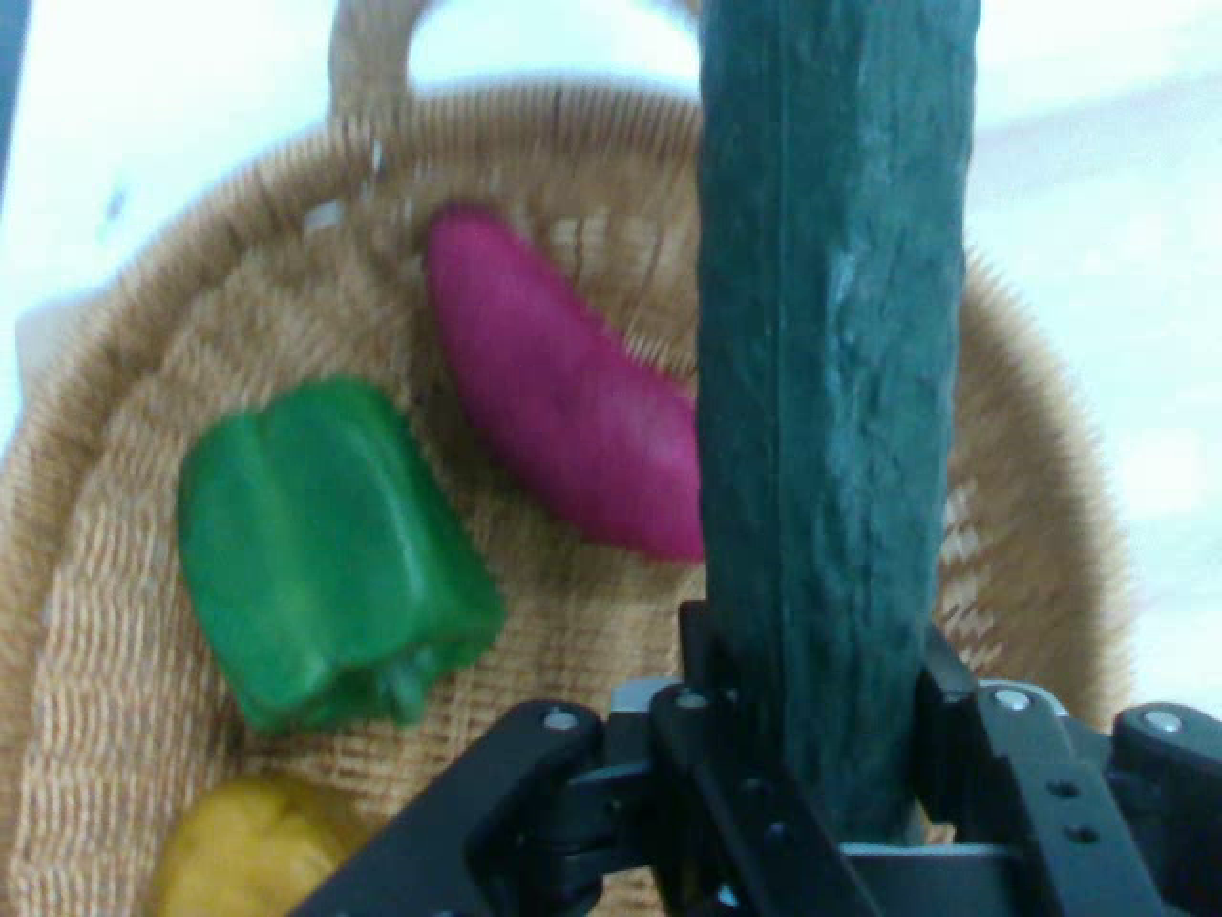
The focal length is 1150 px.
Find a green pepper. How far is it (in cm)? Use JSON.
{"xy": [340, 587], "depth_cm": 26.5}
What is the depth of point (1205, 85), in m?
0.337
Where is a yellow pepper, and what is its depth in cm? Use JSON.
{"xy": [260, 841], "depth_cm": 27.5}
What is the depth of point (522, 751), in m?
0.125
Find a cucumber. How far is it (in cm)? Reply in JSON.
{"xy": [837, 100], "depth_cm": 12.2}
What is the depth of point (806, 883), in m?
0.095
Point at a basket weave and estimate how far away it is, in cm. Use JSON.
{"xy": [287, 281], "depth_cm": 30.5}
